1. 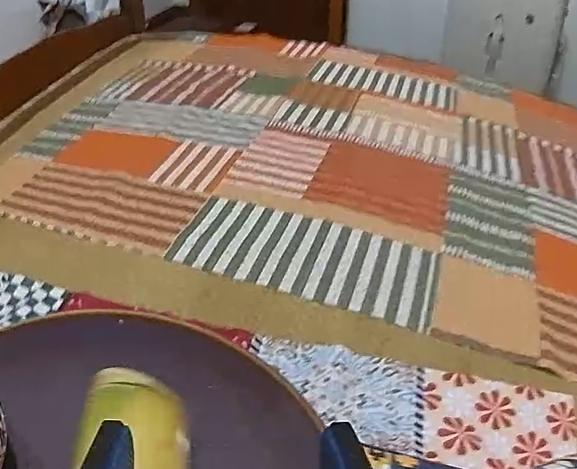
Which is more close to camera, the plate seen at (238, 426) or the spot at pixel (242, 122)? plate seen at (238, 426)
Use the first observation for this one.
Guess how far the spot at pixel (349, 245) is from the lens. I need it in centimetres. 56.1
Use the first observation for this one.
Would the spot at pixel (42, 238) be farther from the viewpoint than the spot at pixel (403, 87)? no
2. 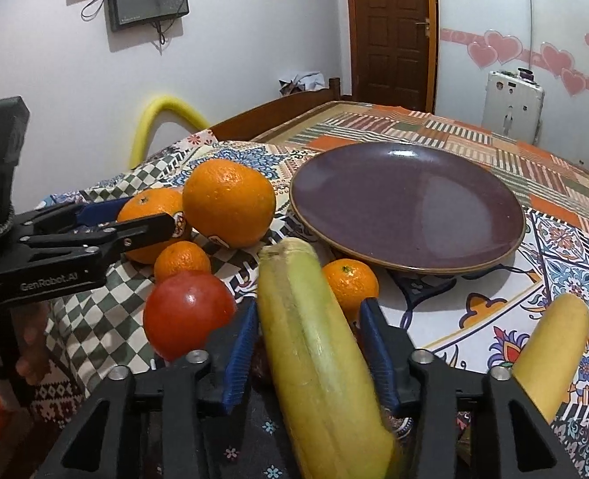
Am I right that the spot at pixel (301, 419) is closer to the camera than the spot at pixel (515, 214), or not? yes
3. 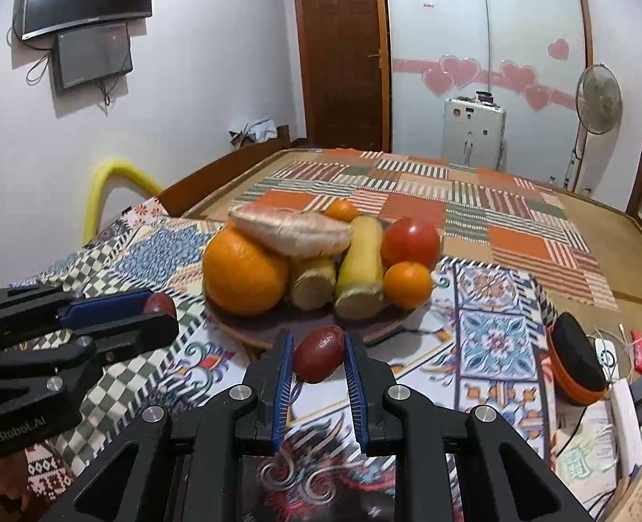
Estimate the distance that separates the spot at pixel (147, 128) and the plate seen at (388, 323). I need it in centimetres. 156.5
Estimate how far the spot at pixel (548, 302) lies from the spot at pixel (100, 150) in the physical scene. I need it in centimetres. 157.6
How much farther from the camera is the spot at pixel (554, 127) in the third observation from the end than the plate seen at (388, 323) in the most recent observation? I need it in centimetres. 71.1
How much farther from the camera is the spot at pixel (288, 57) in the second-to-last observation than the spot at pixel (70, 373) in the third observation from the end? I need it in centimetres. 156.5
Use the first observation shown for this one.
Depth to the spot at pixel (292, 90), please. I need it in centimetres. 89.6
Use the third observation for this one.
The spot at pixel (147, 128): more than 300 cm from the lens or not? no
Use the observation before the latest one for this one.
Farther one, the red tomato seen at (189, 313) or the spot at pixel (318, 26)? spot at pixel (318, 26)
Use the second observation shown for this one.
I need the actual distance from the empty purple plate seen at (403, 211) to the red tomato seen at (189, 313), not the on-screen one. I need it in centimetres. 16.9
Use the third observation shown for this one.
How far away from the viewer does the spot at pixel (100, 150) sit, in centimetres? 95.6
